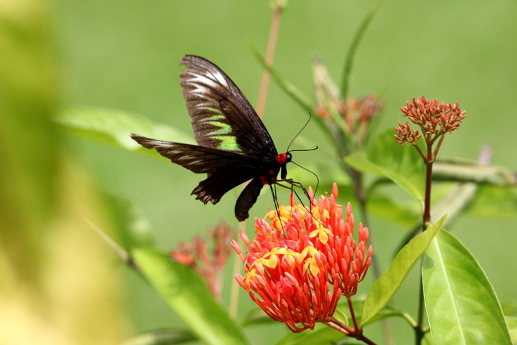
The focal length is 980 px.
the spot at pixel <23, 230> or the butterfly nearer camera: the spot at pixel <23, 230>
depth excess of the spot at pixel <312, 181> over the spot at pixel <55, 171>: 26.8 cm
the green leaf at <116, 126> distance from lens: 53.0 cm
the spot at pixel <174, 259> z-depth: 52.5 cm
